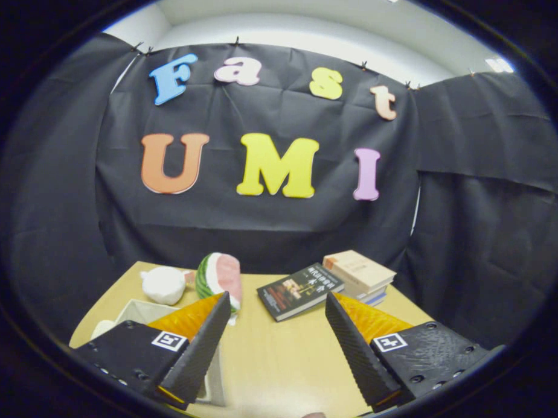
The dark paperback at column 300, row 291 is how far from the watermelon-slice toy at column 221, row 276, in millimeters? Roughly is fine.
256 mm
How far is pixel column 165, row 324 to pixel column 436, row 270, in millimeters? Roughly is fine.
1236 mm
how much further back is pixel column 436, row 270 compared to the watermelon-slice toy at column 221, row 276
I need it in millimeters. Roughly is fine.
232 mm
